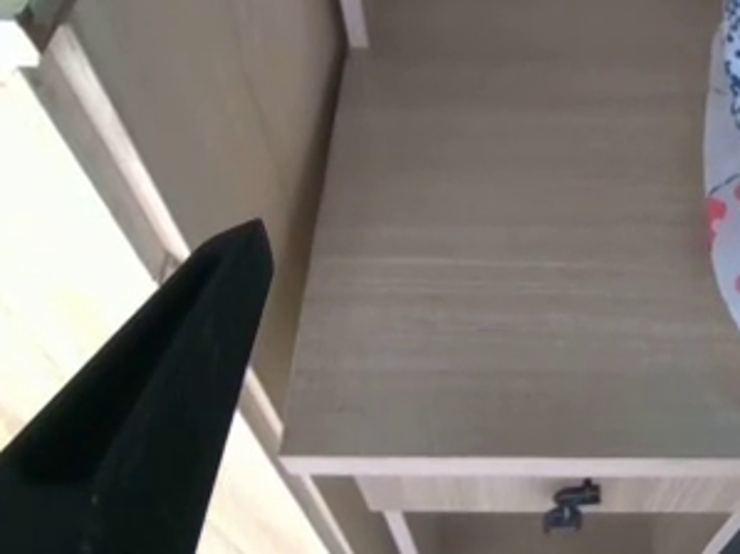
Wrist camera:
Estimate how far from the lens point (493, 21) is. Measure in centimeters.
66.0 centimeters
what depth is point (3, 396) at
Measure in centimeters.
55.9 centimeters
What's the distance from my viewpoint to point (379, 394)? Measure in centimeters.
48.6 centimeters
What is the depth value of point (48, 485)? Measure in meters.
0.088 meters
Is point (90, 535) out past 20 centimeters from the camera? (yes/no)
no
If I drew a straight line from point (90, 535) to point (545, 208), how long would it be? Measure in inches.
19.3 inches
